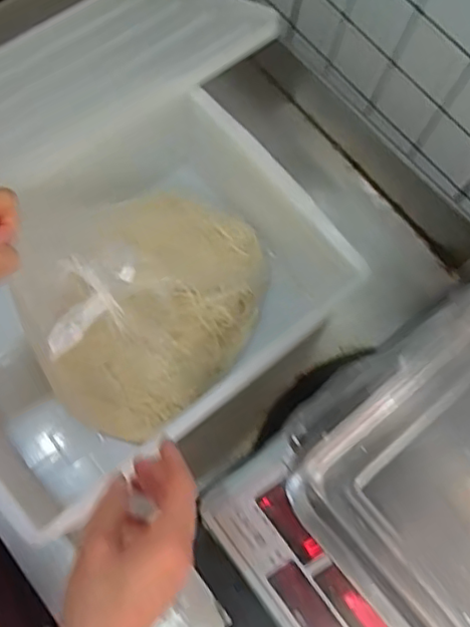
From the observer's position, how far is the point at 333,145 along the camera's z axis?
0.79m

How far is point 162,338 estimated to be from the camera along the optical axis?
1.958ft

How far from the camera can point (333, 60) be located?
95.6 centimetres

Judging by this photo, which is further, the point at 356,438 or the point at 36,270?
the point at 36,270

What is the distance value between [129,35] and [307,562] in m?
0.62

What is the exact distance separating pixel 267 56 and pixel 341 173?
174 millimetres

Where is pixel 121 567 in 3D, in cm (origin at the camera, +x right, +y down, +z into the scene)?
(-7.0, 15.5, 36.6)

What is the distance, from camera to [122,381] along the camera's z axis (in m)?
0.61

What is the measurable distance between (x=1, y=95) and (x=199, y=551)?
0.57 metres

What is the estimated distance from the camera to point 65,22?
2.599ft

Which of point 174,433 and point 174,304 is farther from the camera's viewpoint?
point 174,304

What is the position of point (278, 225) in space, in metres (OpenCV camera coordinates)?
(0.045, -0.094, 0.639)

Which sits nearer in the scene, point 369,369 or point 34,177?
point 369,369

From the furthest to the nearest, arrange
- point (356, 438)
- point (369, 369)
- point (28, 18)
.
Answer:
point (28, 18)
point (369, 369)
point (356, 438)

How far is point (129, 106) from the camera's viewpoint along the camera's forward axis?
2.072ft

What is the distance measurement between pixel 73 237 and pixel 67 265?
119 millimetres

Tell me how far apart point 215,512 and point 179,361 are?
0.539 feet

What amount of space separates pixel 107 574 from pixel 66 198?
0.38 meters

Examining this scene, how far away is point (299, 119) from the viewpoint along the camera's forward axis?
2.551ft

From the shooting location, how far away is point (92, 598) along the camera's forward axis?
35.8 centimetres

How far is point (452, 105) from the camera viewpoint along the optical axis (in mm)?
835

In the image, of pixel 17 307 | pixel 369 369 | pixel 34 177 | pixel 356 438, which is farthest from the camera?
pixel 17 307

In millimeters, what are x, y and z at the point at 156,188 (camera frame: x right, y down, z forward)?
(-84, -133, 629)
